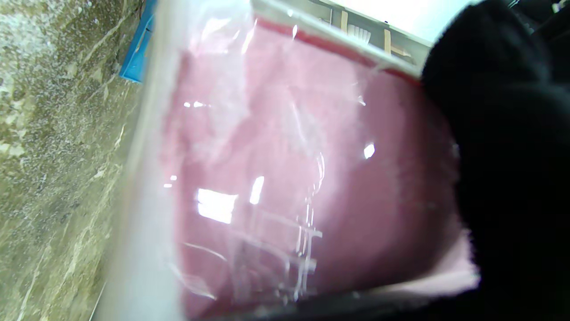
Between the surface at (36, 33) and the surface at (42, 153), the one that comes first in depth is the surface at (36, 33).
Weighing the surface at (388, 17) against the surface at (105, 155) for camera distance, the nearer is the surface at (105, 155).
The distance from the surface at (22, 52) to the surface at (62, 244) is 19 cm.
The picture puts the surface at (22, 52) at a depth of 14 cm.
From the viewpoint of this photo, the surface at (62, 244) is 25 cm away.
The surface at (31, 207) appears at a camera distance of 19 cm.
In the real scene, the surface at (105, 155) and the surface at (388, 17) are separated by 122 cm, point to point.
